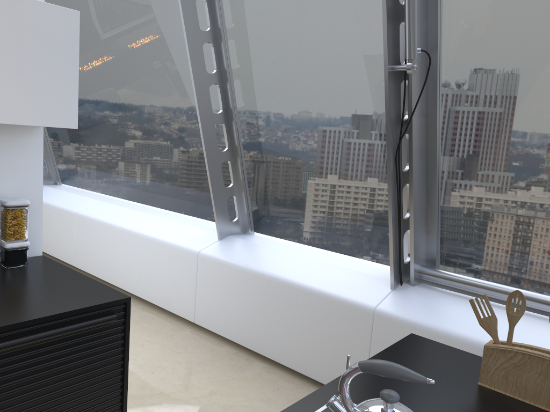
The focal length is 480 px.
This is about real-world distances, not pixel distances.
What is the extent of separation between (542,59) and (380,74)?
849 millimetres

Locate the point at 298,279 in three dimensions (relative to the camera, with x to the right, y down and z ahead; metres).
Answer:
(0.15, 0.48, 3.12)

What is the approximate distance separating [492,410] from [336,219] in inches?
83.6

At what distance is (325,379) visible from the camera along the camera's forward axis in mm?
2958

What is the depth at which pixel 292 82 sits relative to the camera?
3212 millimetres

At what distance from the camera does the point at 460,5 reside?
93.4 inches

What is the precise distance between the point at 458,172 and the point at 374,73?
0.75 m

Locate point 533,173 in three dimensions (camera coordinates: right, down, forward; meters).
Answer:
(1.31, -0.16, 2.42)

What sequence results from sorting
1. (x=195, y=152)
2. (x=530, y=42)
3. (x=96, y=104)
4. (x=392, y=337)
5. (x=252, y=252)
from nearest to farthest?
1. (x=530, y=42)
2. (x=392, y=337)
3. (x=252, y=252)
4. (x=195, y=152)
5. (x=96, y=104)

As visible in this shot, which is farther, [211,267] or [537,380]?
[211,267]

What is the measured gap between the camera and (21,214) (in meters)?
2.21

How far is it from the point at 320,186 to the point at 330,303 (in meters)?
0.86

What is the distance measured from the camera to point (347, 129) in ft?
10.0

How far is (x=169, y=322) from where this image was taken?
3889 mm

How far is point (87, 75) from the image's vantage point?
490cm

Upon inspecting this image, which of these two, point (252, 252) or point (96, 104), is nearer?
point (252, 252)

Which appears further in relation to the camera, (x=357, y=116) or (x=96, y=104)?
(x=96, y=104)

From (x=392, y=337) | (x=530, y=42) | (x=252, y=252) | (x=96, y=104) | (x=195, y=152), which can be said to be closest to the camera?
(x=530, y=42)

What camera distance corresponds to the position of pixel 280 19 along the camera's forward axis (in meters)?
3.11

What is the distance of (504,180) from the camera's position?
2.52 m

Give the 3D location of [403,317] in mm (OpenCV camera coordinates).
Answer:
(701, 613, 2607)

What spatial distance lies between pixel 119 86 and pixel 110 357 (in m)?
3.28

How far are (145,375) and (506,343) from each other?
2.29 m
